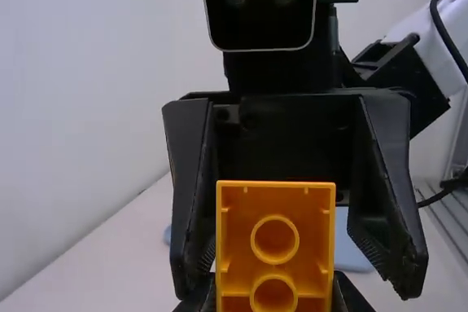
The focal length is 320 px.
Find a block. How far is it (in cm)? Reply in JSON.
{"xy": [274, 274], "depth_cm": 8.2}
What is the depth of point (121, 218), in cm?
64.8
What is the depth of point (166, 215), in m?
0.67
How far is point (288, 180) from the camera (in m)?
0.15
